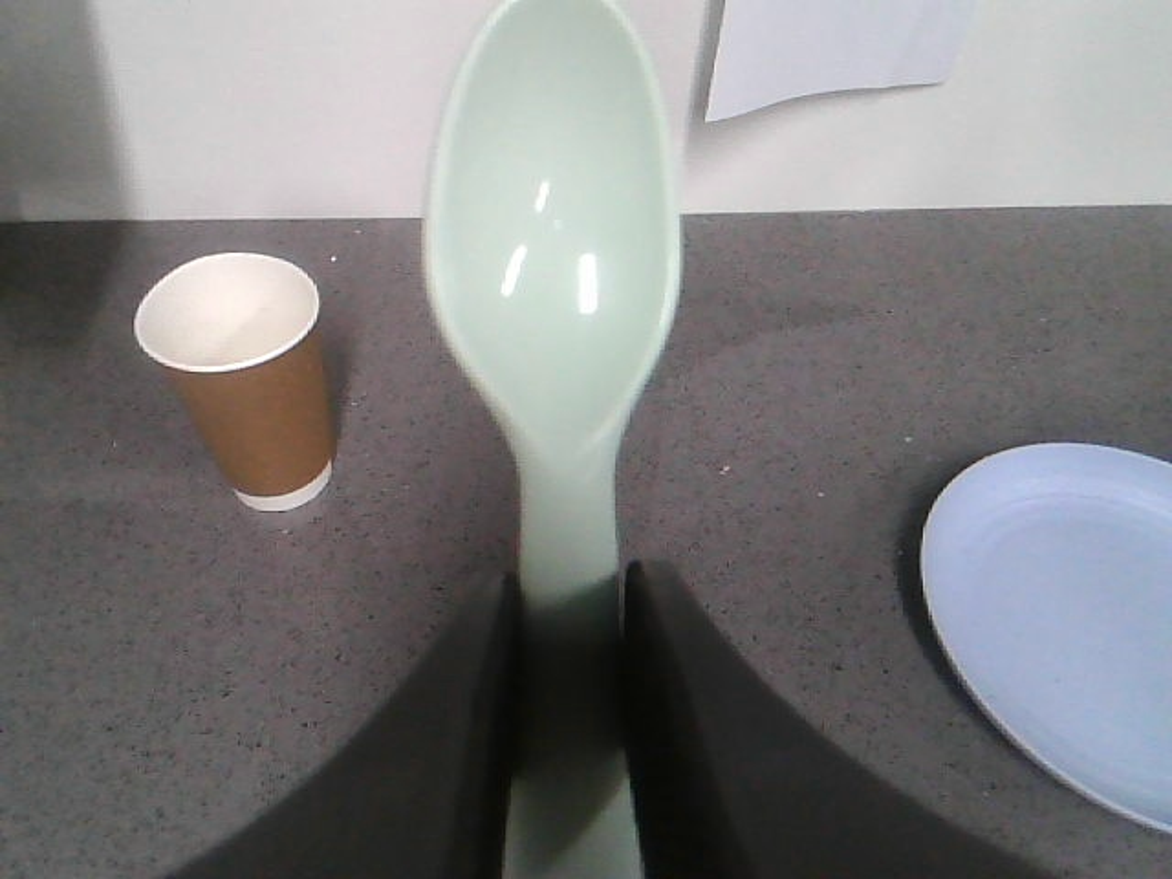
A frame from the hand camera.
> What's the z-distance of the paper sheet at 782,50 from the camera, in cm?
Its depth is about 60.7 centimetres.
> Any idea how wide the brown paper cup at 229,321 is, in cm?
I'd put it at 7.4 centimetres.
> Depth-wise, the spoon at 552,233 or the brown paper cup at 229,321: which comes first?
The closer one is the spoon.
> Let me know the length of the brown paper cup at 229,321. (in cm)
About 13.9 centimetres, I think.
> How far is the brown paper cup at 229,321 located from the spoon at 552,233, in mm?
Straight line: 397 millimetres.
